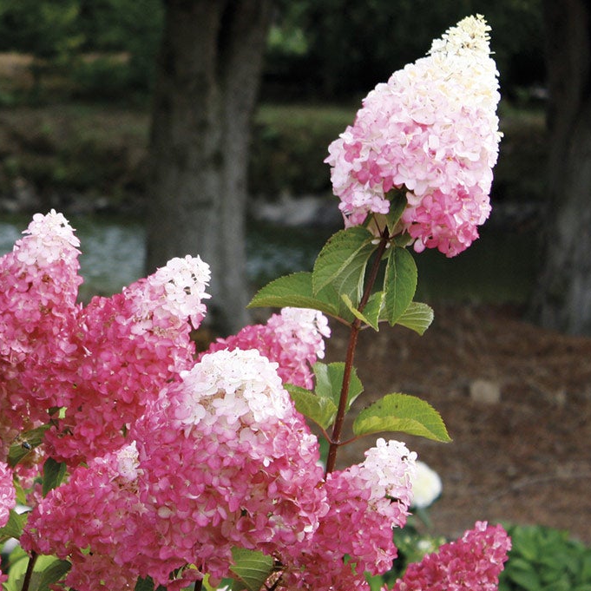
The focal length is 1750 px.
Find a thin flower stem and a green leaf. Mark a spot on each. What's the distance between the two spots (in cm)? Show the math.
Thin flower stem: pixel (350, 357), depth: about 154.2 cm
Green leaf: pixel (401, 418), depth: about 153.0 cm
Offset across the image: about 6.9 cm
Depth offset = 154.2 - 153.0 = 1.2 cm
Total distance = sqrt(offset across the image^2 + depth offset^2) = sqrt(6.9^2 + 1.2^2) = 7.0 cm
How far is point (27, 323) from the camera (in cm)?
156.2
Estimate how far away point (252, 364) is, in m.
1.297
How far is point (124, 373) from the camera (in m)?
1.516
